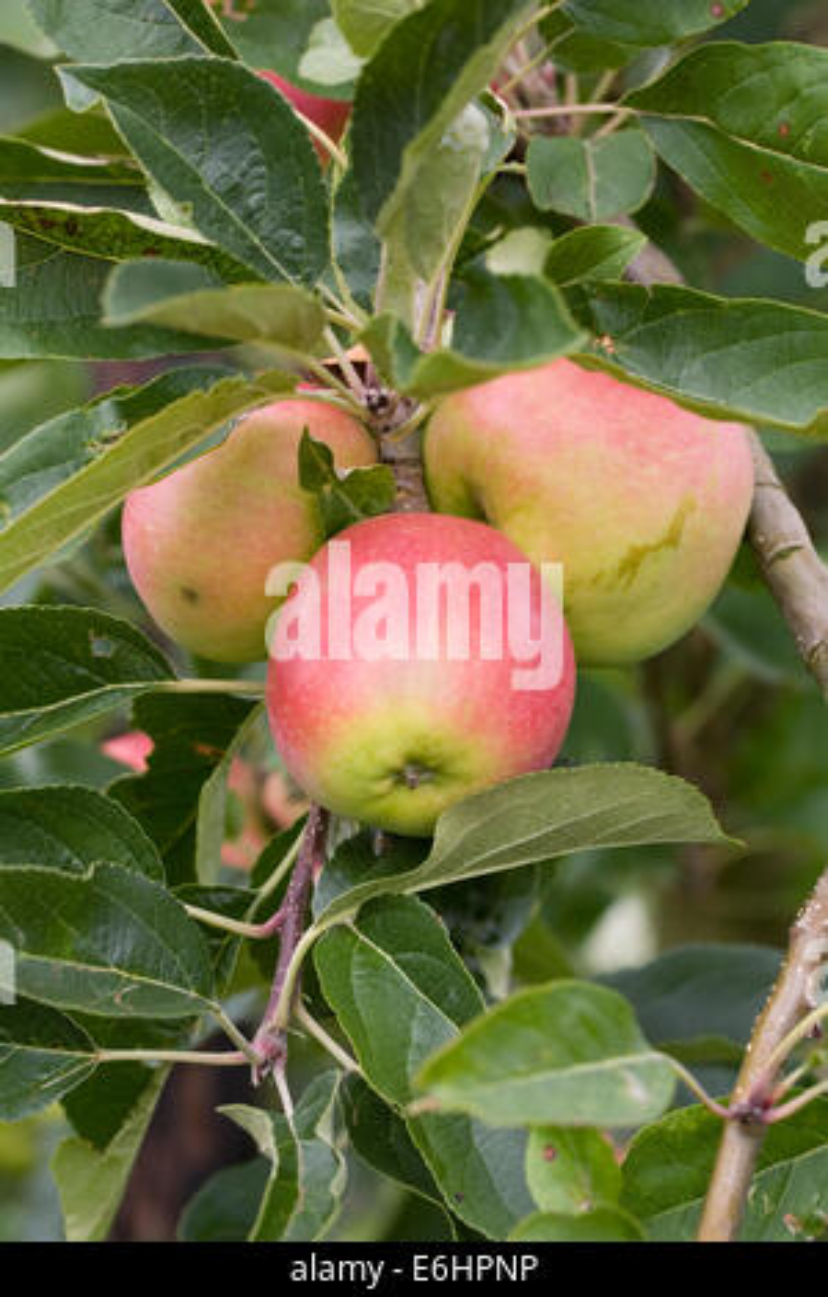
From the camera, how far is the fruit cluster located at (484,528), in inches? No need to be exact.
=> The fruit cluster located at (484,528) sits about 22in away.
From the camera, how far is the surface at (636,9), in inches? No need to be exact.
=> The surface at (636,9) sits about 24in away.
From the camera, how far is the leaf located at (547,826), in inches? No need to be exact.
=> The leaf located at (547,826) sits about 22in away.
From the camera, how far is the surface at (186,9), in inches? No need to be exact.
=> The surface at (186,9) sits about 23in away.
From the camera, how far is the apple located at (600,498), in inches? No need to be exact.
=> The apple located at (600,498) sits about 22in away.
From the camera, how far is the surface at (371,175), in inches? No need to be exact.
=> The surface at (371,175) sits about 21in away.
